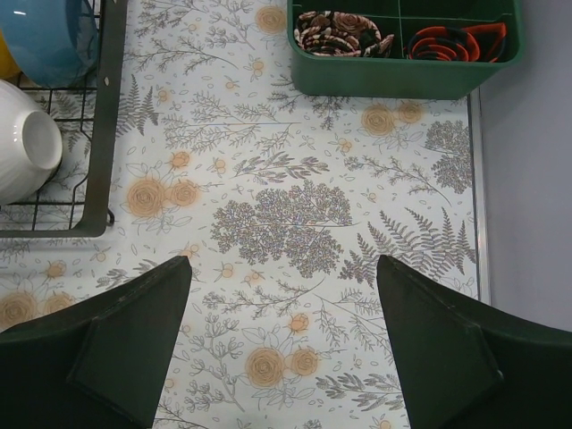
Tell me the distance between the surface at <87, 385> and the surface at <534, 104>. It's about 0.454 meters.
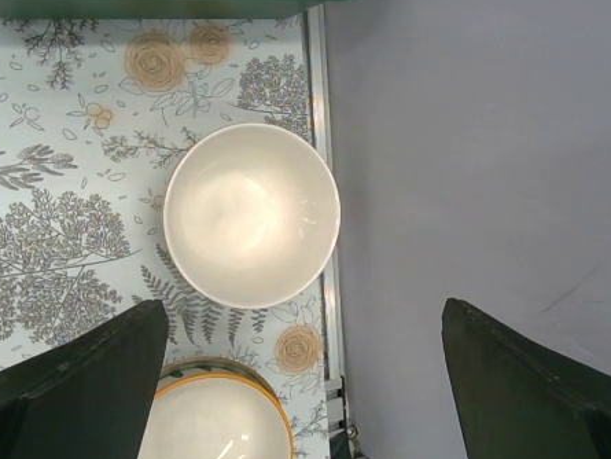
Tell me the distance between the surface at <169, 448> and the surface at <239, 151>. It's about 0.199 meters.
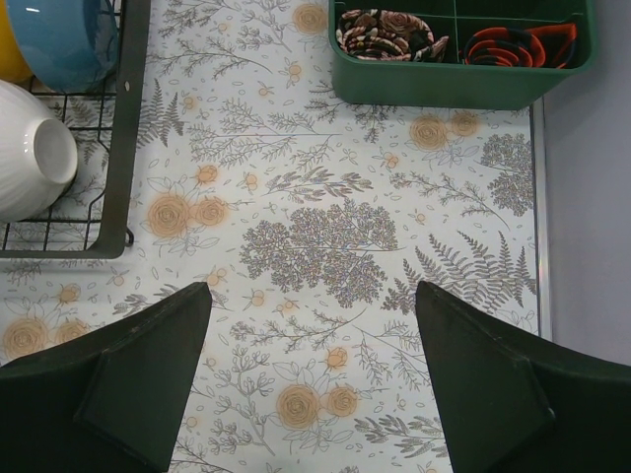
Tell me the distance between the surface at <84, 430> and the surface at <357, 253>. It's about 0.324 meters.
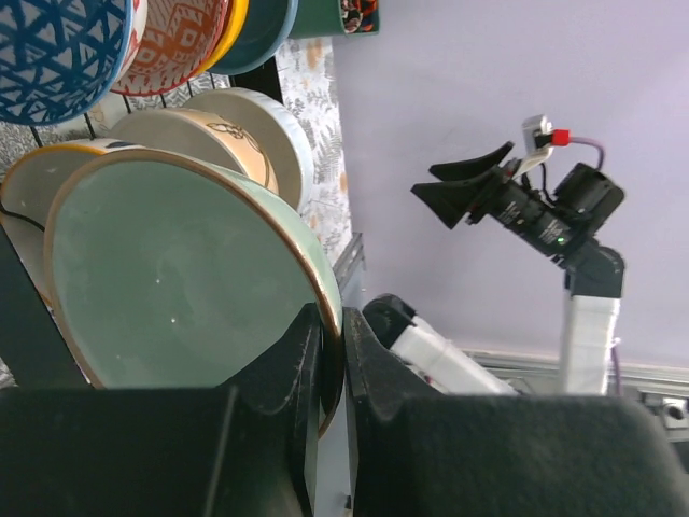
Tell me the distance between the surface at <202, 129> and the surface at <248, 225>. It's about 0.106 meters.
